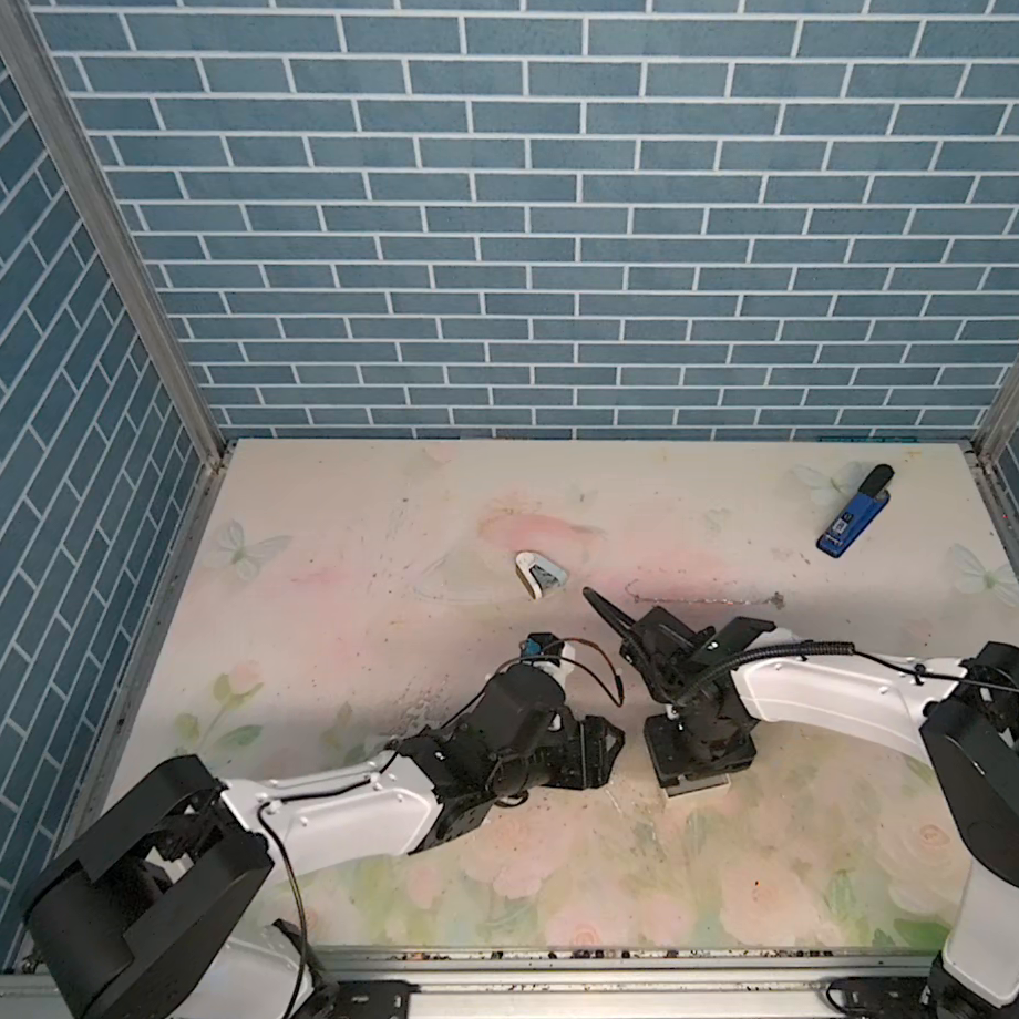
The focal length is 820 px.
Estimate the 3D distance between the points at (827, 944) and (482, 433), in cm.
81.5
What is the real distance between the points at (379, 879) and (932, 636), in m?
0.72
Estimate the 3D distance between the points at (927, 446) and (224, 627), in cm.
104.0
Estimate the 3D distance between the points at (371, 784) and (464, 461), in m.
0.70
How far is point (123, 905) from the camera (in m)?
0.45
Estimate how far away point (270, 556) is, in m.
1.11
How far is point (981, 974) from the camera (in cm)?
63.1
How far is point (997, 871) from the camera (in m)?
0.52
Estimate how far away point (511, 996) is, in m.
0.78
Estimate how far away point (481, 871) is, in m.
0.84
